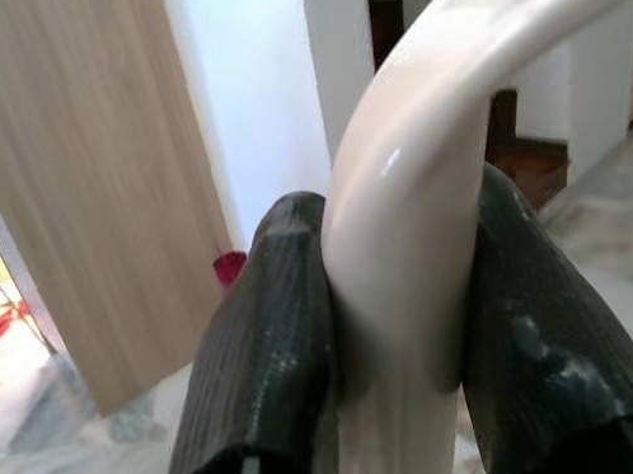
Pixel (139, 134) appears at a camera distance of 108.1 cm.
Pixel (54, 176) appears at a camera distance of 99.4 cm.
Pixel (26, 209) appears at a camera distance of 97.7 cm.
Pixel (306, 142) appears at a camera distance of 89.7 cm.
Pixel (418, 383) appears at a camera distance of 7.3 cm.
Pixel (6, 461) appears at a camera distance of 114.0 cm.
